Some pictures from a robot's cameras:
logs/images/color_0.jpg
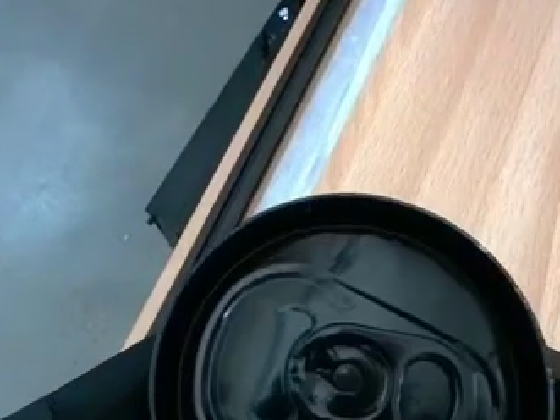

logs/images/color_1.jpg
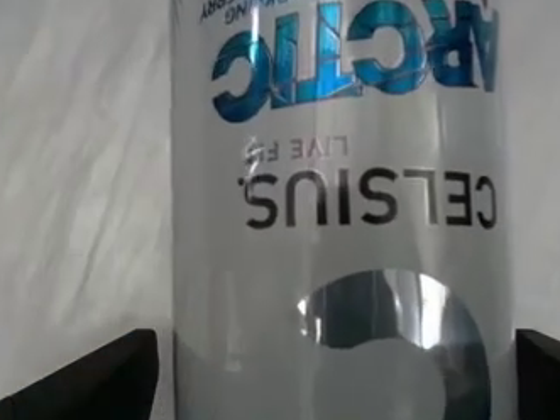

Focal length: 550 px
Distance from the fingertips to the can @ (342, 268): 0.035 m.
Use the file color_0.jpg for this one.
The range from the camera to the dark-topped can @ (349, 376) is 0.075 m.
